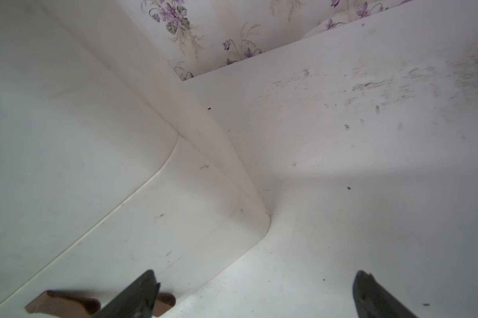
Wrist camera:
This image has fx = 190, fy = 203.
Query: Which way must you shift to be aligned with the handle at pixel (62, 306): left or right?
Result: I'd say left.
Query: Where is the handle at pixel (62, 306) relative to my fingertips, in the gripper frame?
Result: Go 0.130 m left, 0.048 m down and 0.016 m forward.
